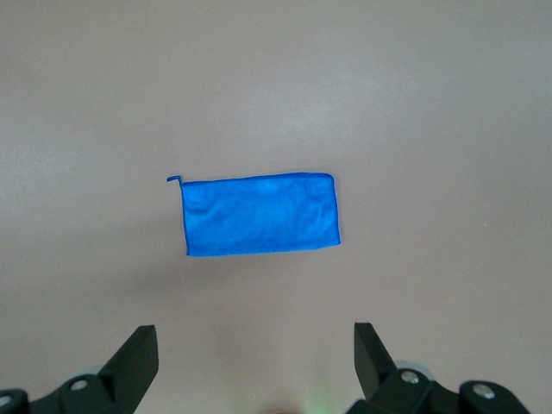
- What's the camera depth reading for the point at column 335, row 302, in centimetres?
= 67.0
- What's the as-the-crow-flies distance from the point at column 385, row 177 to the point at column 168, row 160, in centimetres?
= 41.1
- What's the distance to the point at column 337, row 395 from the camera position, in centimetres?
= 70.2
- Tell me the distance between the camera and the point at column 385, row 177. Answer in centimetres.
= 63.5
